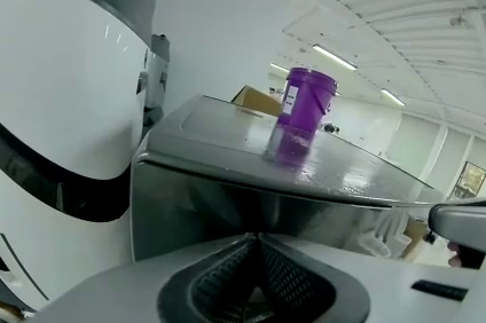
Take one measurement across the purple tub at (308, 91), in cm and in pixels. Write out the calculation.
Real size ≈ 13.8 cm
Edges: (284, 95), (328, 105)
Size in pixels = √((328 - 284)² + (105 - 95)²) = 45 px
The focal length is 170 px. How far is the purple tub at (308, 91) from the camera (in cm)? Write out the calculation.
Depth = focal length × real size / size in pixels = 170 × 13.8 / 45 = 52.1 cm
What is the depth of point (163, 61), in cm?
89.2
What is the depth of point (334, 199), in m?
0.12
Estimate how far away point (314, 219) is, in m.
0.12
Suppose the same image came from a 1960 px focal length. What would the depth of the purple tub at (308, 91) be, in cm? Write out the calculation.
Depth = focal length × real size / size in pixels = 1960 × 13.8 / 45 = 601.1 cm
